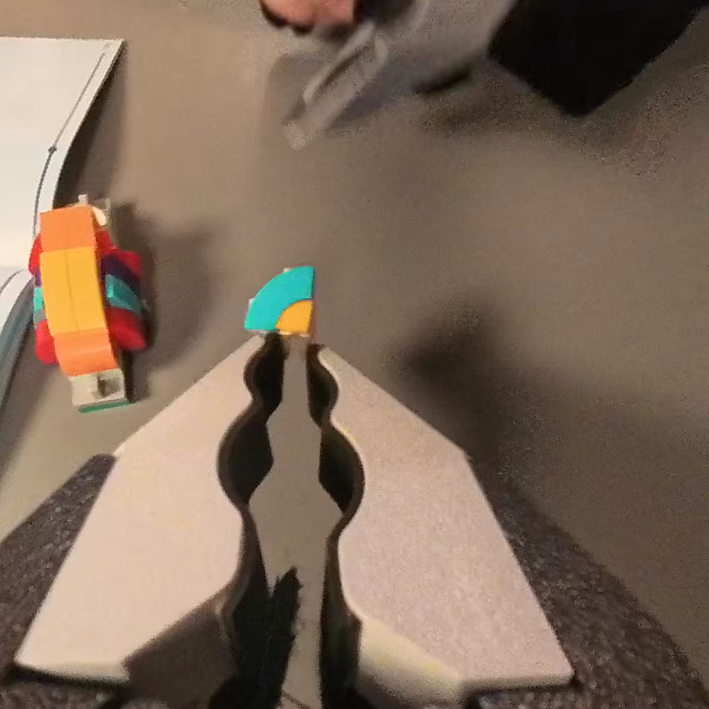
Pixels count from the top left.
point 213,88 distance to camera (cm) = 24.3
point 533,308 observed depth (cm) = 20.2
lens-to-grey table near 563,316 distance (cm) = 20.2
point 129,443 depth value (cm) = 9.3
real distance point 533,308 to point 129,443 (cm) = 14.9
measured depth of point 421,457 (cm) = 9.7
